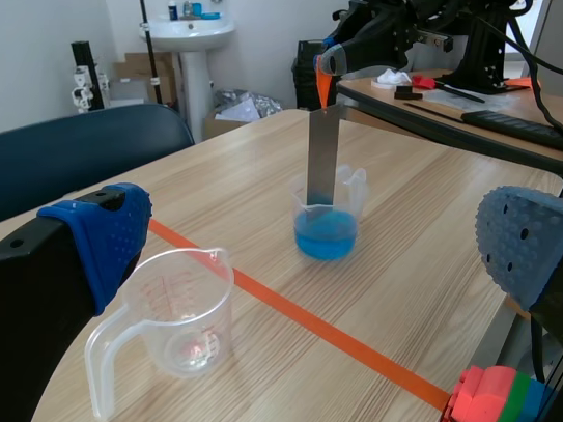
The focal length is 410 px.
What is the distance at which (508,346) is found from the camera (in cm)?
38.8

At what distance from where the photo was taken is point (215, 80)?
9.069ft

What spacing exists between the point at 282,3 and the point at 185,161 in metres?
2.247

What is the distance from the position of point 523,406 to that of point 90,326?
1.241ft

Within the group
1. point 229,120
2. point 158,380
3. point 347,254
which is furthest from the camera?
point 229,120

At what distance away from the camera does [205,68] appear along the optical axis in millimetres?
2554

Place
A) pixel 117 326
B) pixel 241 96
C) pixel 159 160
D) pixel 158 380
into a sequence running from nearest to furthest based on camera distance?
pixel 117 326
pixel 158 380
pixel 159 160
pixel 241 96

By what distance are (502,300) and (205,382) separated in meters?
0.319

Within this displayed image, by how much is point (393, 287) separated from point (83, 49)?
183.0cm

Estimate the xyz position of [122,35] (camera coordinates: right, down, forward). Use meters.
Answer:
(-1.001, -1.107, 2.531)

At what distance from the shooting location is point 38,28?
1.928 m

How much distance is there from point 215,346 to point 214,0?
2.657 m

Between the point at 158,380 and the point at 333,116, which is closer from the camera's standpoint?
the point at 158,380

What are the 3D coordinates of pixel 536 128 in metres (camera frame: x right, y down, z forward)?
(0.496, -0.162, 0.793)

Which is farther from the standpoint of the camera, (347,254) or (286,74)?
(286,74)

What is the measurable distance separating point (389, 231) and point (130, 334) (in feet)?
1.195

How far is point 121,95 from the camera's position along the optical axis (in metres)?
2.338

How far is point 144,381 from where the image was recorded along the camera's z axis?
1.161 ft

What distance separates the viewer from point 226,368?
0.366m

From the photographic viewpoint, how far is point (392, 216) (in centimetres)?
58.2

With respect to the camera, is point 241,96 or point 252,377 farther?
point 241,96

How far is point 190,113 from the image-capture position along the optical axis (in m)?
2.644

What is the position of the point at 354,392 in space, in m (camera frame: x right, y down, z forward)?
(0.061, 0.153, 0.345)
